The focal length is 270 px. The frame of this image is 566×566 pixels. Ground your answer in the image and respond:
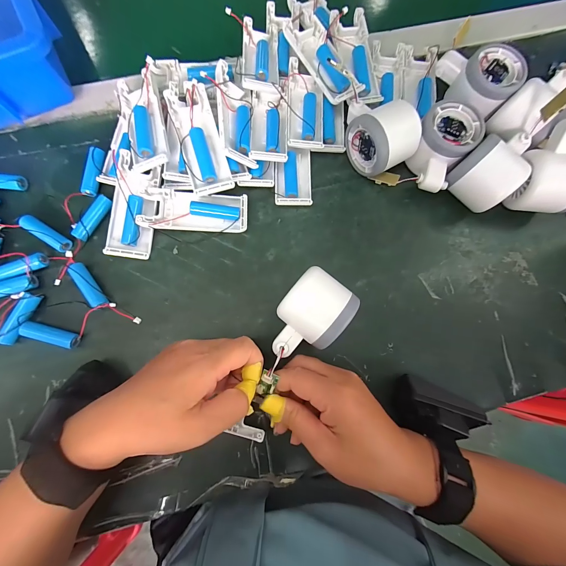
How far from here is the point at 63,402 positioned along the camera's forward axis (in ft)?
0.704

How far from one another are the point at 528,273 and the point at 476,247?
0.201ft

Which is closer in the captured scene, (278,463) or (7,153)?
(278,463)

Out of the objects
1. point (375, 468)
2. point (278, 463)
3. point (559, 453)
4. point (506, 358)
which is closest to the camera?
point (375, 468)

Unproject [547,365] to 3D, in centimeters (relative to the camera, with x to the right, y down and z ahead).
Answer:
(27.2, 8.5, 28.0)

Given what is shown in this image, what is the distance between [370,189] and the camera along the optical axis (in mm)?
307

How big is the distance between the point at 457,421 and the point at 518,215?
0.776 feet

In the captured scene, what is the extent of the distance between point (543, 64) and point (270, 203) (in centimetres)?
39.7

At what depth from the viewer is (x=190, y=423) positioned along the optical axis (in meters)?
0.183

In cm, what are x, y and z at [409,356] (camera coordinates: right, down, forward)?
(12.7, 7.3, 27.3)

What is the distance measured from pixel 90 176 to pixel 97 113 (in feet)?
0.261

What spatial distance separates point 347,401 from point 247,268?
0.514 feet

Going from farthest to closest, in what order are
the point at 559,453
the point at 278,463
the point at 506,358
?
the point at 559,453
the point at 506,358
the point at 278,463

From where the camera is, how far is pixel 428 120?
26.6 centimetres

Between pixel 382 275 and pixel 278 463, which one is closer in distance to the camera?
pixel 278 463

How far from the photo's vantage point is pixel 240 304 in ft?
0.912

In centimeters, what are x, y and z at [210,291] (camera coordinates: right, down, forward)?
(-7.4, 0.9, 27.9)

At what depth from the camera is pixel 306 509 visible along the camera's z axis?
0.803 feet

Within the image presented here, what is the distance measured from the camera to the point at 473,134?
0.266m

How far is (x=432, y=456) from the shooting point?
0.692 ft

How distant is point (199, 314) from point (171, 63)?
28.3cm

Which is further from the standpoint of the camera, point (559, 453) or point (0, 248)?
point (559, 453)

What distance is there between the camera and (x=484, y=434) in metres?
0.950
